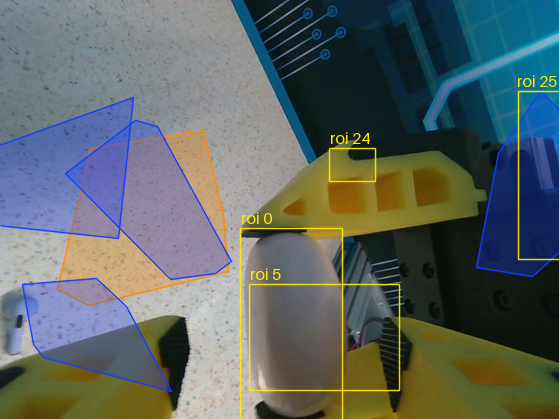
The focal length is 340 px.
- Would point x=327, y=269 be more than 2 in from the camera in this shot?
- Yes
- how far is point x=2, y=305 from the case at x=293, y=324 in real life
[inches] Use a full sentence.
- The case at x=293, y=324 and point x=2, y=305 sit about 8.3 in from each other.
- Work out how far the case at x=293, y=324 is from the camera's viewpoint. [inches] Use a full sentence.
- Along the camera's viewing axis, the case at x=293, y=324 is 3.3 in out.
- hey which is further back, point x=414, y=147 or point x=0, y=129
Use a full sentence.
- Checking point x=414, y=147 against point x=0, y=129, the farther from the camera turns out to be point x=0, y=129.
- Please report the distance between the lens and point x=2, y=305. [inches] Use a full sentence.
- The camera is separated from point x=2, y=305 by 8.0 in.
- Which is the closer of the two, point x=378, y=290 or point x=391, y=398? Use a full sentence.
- Of point x=378, y=290 and point x=391, y=398, the lower depth value goes to point x=391, y=398.
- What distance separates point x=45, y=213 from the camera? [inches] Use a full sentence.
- The distance between the lens and point x=45, y=213 is 9.4 in.
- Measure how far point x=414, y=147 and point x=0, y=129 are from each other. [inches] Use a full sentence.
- As the crow flies, point x=414, y=147 to point x=0, y=129 is 10.5 in.
